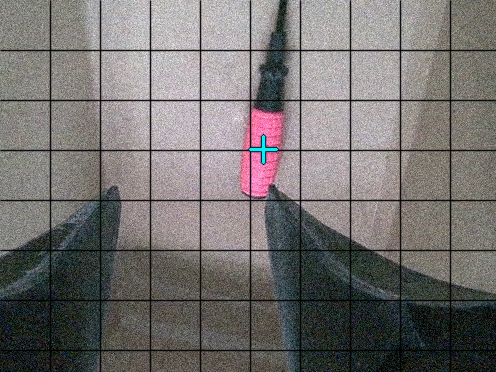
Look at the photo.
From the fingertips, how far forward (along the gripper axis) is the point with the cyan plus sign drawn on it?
About 6.9 cm.

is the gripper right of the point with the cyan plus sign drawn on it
No.

